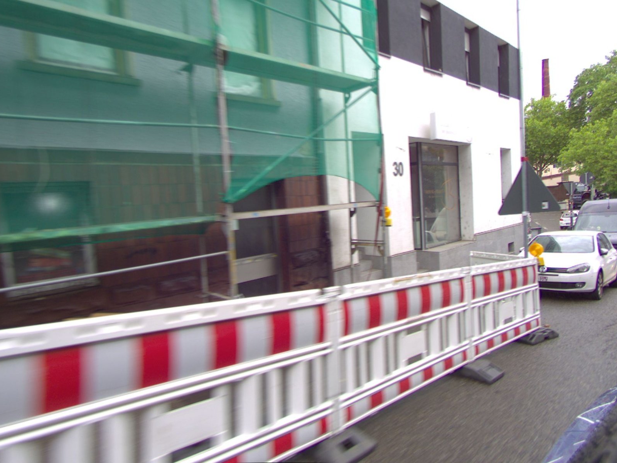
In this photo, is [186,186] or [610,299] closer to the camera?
[186,186]

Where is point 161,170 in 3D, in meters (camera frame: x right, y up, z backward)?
(-1.86, 0.74, -4.74)

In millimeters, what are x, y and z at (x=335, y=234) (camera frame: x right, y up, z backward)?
(491, -42, -7191)

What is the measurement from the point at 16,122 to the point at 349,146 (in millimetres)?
5312

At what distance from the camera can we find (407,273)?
881 centimetres

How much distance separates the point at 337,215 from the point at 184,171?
3.19m

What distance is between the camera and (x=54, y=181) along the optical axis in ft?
13.3

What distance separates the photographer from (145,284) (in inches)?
184

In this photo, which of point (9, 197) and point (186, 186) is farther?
point (186, 186)

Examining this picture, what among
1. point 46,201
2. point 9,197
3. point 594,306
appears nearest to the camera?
point 9,197

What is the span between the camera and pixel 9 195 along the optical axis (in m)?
4.04

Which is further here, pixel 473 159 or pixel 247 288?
pixel 473 159

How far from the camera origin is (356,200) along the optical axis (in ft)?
24.2

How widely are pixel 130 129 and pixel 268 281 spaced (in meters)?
3.71

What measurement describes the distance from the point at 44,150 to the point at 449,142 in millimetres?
9925

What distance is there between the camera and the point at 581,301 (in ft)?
27.7

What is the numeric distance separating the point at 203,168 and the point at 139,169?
0.86 m

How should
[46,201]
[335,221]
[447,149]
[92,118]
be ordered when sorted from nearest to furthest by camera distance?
[92,118] → [46,201] → [335,221] → [447,149]

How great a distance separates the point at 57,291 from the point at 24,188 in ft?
3.89

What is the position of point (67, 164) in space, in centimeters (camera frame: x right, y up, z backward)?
(-264, 70, -402)

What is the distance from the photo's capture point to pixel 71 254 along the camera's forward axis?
14.7 ft

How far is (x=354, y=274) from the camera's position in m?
7.20

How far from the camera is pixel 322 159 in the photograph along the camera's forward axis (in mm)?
6537
